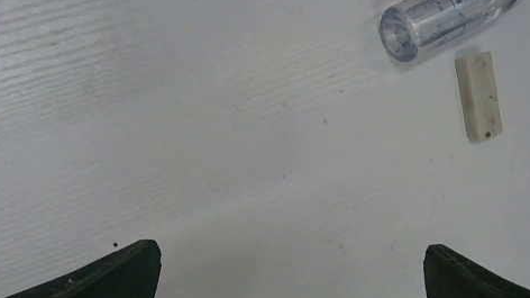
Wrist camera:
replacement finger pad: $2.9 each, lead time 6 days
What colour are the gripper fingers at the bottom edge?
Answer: Black
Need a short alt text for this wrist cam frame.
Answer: Clear cylindrical item and pale block on a white surface
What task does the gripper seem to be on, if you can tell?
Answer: Unclear; nothing is held, maybe about to pick something up
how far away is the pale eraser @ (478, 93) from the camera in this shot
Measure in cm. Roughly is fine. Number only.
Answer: 28
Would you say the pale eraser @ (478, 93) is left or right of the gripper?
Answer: right
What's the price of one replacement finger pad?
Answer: $2.9
